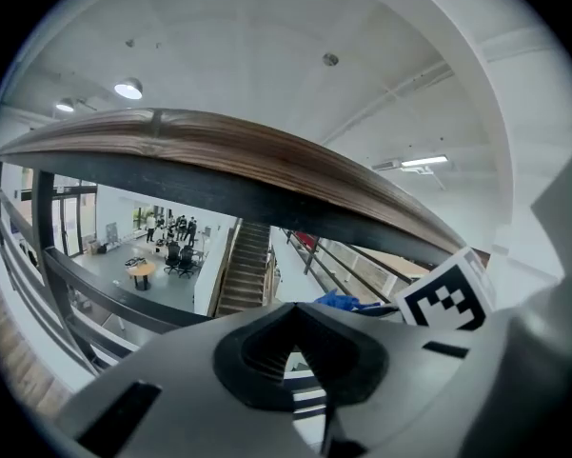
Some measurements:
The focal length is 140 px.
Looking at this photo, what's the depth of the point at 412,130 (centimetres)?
220.9 cm
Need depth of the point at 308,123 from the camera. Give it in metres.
4.000 m
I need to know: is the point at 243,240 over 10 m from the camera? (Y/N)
N
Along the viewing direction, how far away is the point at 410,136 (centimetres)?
240.3 cm
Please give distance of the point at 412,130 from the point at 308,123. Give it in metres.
3.018 m
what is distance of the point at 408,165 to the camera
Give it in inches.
109.5 in
